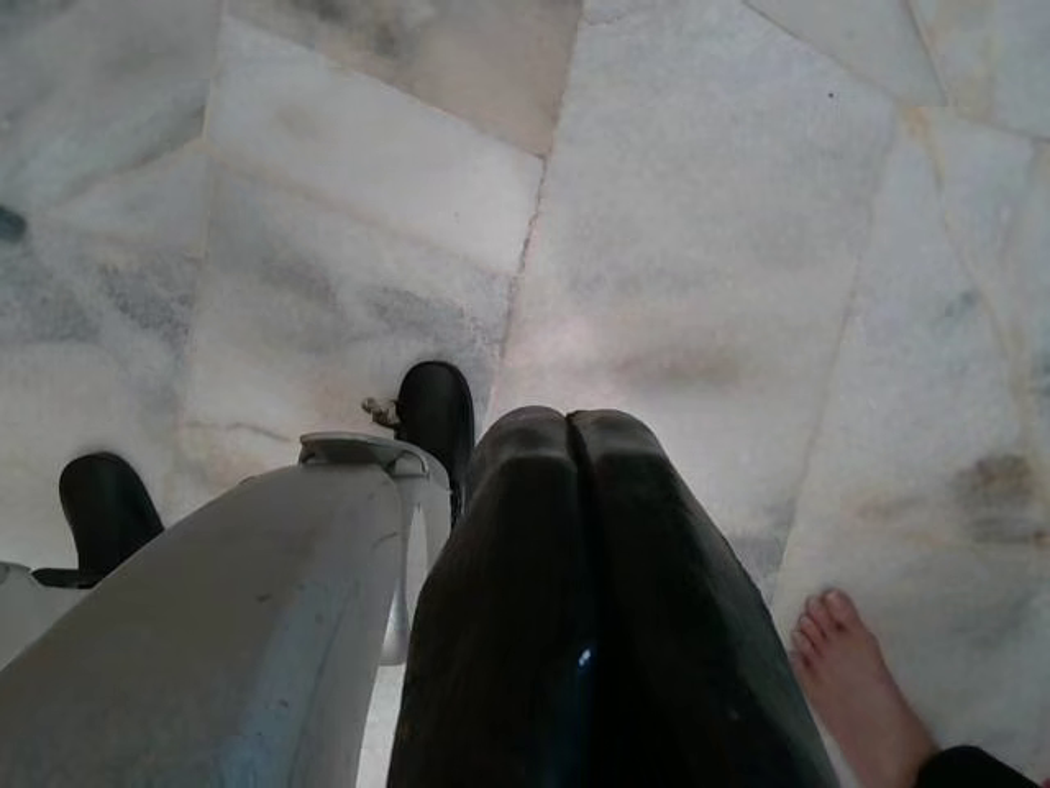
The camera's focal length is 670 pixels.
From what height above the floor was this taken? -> 63.6 cm
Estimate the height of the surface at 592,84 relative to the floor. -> 0.0 cm
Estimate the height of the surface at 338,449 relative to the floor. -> 30.3 cm
